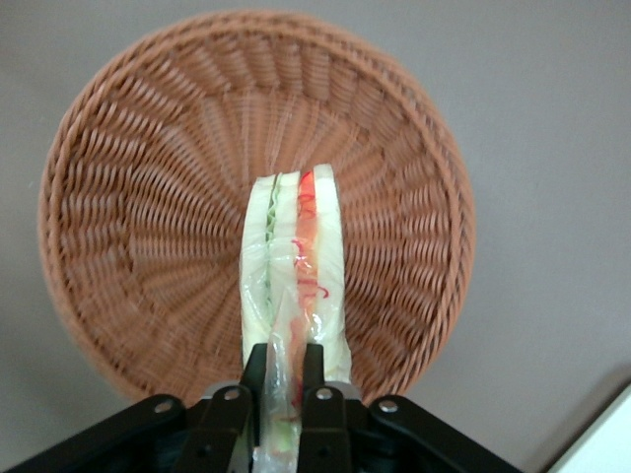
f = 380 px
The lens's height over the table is 30.8 centimetres.
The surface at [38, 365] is 0.0 centimetres above the table.
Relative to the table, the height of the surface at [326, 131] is 1.5 centimetres.
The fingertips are 15.4 centimetres off the table.
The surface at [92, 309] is 4.5 centimetres above the table.
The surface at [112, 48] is 0.0 centimetres above the table.
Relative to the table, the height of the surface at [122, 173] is 1.9 centimetres.
